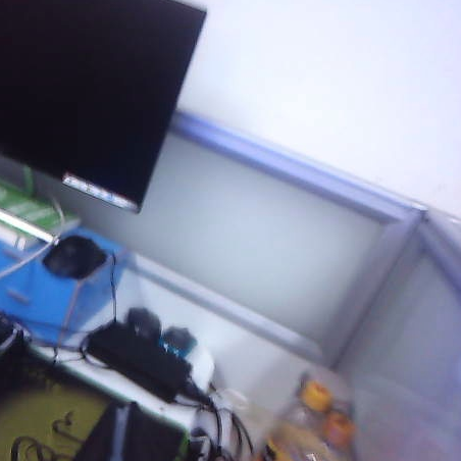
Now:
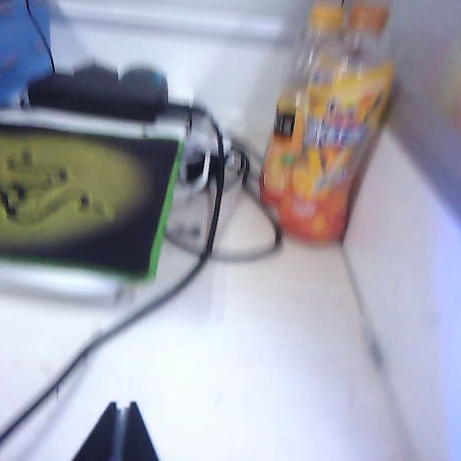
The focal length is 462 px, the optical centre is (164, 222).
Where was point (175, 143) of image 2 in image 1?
[180, 436]
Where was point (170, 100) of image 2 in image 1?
[191, 385]
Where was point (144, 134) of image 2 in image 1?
[162, 415]
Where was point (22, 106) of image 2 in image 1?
[81, 351]
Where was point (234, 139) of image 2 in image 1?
[235, 417]
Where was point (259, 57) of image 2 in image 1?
[273, 354]
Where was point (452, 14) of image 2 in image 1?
out of view
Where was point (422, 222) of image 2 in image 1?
out of view
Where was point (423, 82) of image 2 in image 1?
out of view
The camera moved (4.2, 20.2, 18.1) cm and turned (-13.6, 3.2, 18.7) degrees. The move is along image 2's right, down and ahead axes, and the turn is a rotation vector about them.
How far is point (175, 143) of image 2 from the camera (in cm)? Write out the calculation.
Same point in image 1: (180, 436)
Lens distortion: small
Without the rotation = (180, 436) rotated by (13.6, -3.2, -18.7) degrees = (200, 304)
Parallax in y = 304 - 143 = 161 px
Pixels from centre = 304 - 222 = 82 px
Depth = (focal length · move down - pixels from centre · move ahead) / parallax = (462 · 20.2 - 82 · 18.1) / 161 = (9332.4 - 1484.2) / 161 = 7848.2 / 161 = 48.7 cm
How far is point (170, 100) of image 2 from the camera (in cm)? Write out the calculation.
Same point in image 1: (191, 385)
Lens distortion: small
Without the rotation = (191, 385) rotated by (13.6, -3.2, -18.7) degrees = (196, 259)
Parallax in y = 259 - 100 = 159 px
Pixels from centre = 259 - 222 = 37 px
Depth = (focal length · move down - pixels from centre · move ahead) / parallax = (462 · 20.2 - 37 · 18.1) / 159 = (9332.4 - 669.7) / 159 = 8662.7 / 159 = 54.5 cm
